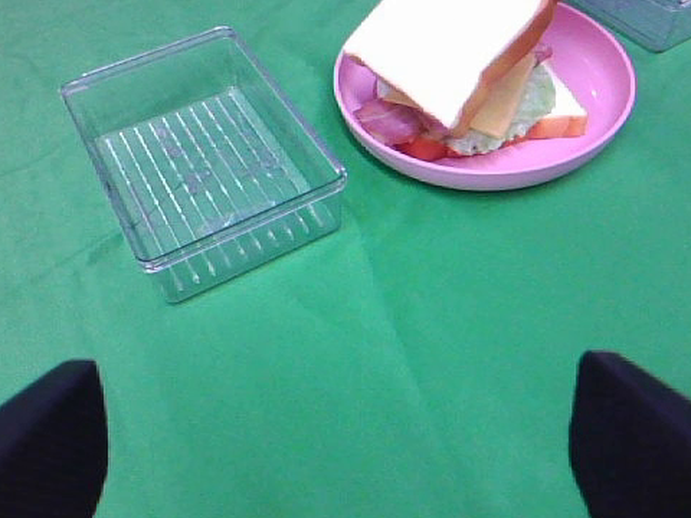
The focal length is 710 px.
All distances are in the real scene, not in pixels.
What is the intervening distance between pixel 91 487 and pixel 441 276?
0.34 meters

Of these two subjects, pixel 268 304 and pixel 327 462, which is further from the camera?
pixel 268 304

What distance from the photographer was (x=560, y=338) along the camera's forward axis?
0.41 metres

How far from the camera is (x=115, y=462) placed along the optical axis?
0.38m

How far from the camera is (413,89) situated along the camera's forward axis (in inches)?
16.59

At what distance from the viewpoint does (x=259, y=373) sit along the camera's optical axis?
0.40 m

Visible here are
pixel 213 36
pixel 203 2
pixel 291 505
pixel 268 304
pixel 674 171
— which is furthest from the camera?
pixel 203 2

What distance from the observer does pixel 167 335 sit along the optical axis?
422 millimetres

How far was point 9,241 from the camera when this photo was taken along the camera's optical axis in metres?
0.47

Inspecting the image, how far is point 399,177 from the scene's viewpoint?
0.49 meters

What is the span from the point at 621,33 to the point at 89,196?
43.4 cm

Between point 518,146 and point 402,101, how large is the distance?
0.292 feet

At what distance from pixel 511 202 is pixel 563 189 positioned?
0.04 m

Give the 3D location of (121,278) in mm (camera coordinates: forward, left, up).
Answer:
(449, 141, -12)

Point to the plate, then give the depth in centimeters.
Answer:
(598, 100), 51.1 centimeters

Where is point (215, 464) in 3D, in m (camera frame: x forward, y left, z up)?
(0.374, 0.067, -0.106)

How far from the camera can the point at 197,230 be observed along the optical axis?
469 mm

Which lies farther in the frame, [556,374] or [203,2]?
[203,2]
